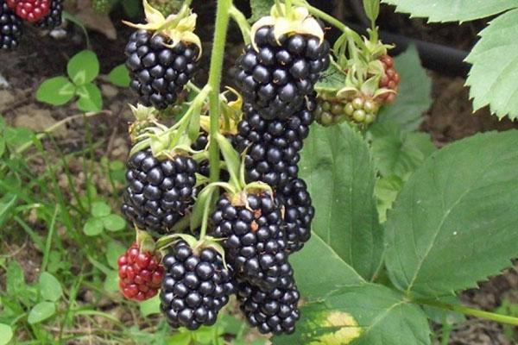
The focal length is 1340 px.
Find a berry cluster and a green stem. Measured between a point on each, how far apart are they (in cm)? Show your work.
Berry cluster: at (281, 72), depth ≈ 34.3 cm
Green stem: at (241, 23), depth ≈ 35.8 cm
Difference across the image ≈ 1.8 cm
Depth difference = 35.8 − 34.3 = 1.5 cm
Straight-line distance = √(difference across the image² + depth difference²) = √(1.8² + 1.5²) = 2.3 cm
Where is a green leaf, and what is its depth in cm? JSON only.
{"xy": [343, 196], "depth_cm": 47.1}
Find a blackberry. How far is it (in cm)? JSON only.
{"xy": [254, 240], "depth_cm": 36.5}
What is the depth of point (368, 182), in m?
0.463
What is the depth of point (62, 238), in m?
0.615
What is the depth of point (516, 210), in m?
0.449
